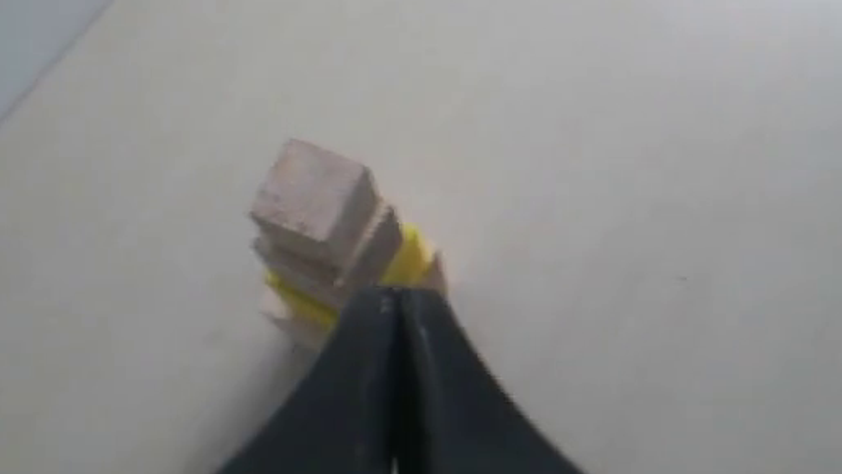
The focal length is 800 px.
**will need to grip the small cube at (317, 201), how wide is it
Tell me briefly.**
I'd say 5.1 centimeters.

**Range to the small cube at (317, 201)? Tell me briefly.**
34.0 centimeters, roughly.

